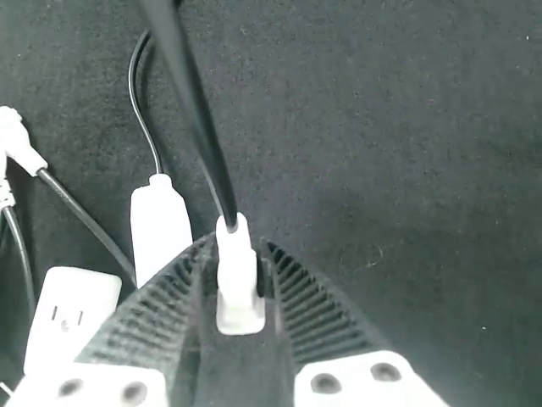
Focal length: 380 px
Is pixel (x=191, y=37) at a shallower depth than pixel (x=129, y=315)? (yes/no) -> No.
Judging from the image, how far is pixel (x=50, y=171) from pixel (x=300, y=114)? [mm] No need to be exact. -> Approx. 136 mm.
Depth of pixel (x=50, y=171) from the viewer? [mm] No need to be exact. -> Approx. 205 mm.
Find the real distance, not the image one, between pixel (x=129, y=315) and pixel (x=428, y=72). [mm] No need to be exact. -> Approx. 186 mm.
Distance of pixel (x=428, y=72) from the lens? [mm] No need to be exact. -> Approx. 202 mm.
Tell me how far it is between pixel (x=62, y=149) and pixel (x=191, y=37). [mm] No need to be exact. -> Approx. 93 mm.
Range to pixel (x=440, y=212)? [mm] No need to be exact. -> Approx. 186 mm.
